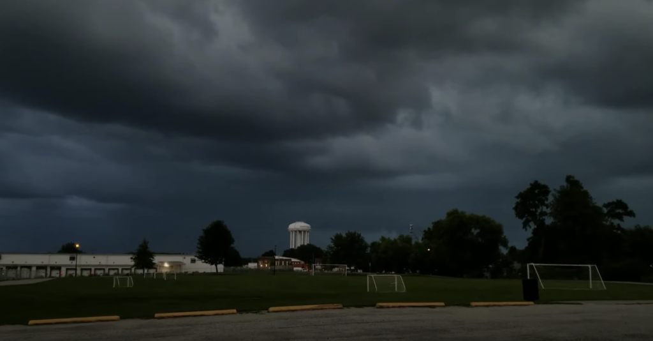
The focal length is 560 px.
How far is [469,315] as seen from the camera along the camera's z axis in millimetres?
19266

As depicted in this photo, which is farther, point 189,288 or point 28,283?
point 28,283

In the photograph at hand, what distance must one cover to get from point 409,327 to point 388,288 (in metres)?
22.4

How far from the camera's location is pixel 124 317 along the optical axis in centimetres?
2064

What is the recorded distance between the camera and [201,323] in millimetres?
17641

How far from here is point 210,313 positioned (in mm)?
20906

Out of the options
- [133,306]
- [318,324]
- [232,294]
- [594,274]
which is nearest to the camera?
[318,324]

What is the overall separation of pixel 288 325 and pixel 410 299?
12.1 m

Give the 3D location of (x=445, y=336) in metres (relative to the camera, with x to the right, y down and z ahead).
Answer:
(2.89, 4.03, 13.66)

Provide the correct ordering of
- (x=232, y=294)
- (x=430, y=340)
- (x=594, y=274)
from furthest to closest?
(x=594, y=274) → (x=232, y=294) → (x=430, y=340)

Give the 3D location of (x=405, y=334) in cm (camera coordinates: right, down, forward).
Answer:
(196, 409, 1402)

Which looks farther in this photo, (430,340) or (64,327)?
(64,327)

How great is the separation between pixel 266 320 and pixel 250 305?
281 inches

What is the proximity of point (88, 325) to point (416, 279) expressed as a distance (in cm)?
5188

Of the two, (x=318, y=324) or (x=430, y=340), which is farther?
(x=318, y=324)

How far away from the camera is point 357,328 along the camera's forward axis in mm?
15508

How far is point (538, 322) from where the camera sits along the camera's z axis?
16.7m

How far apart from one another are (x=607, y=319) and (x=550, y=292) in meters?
16.3

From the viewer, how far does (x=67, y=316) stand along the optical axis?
21.3 metres

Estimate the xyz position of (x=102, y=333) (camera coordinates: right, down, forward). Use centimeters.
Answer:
(-623, 454, 1569)

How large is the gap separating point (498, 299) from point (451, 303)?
467 centimetres

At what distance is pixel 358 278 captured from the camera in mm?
68250

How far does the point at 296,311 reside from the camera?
21250 mm
